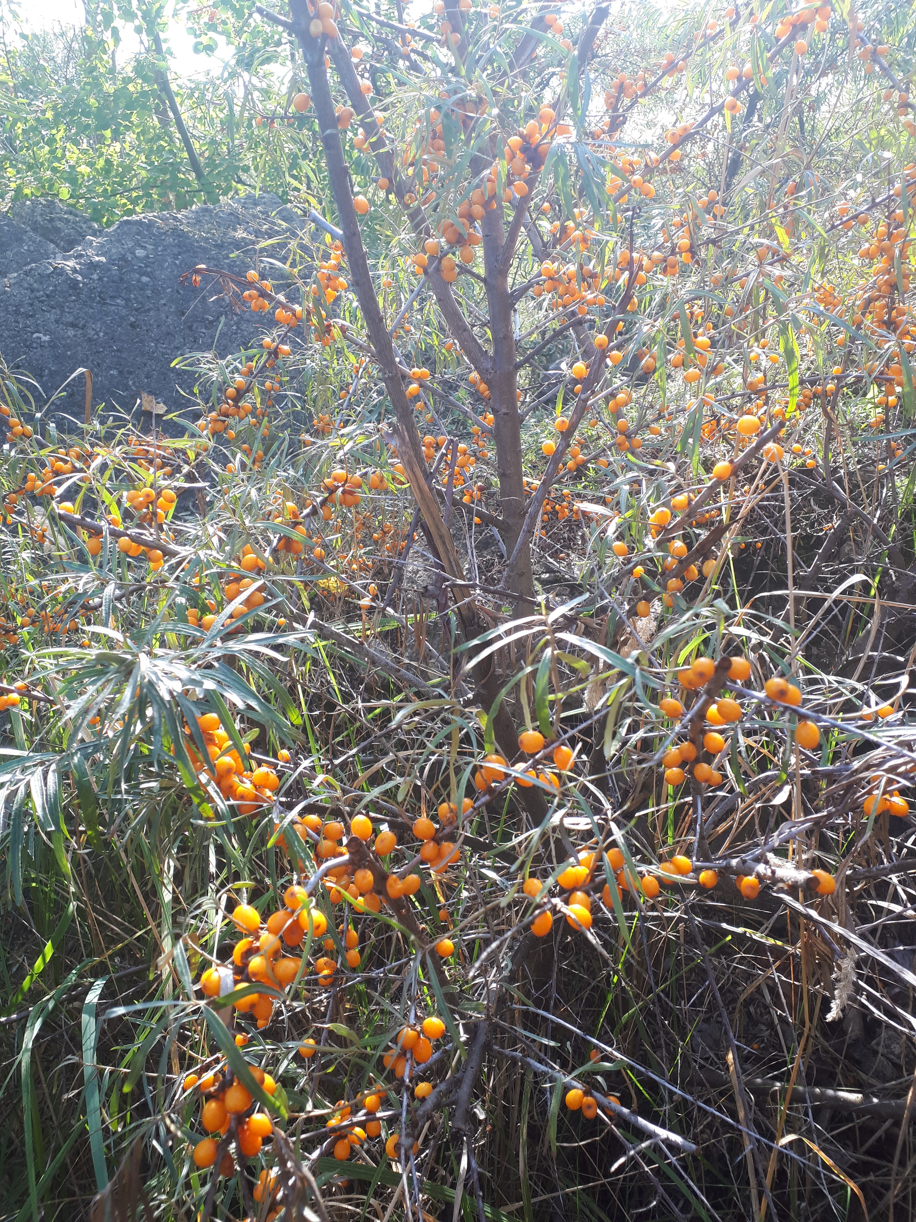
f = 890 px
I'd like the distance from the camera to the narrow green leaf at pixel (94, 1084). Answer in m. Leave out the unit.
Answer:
0.298
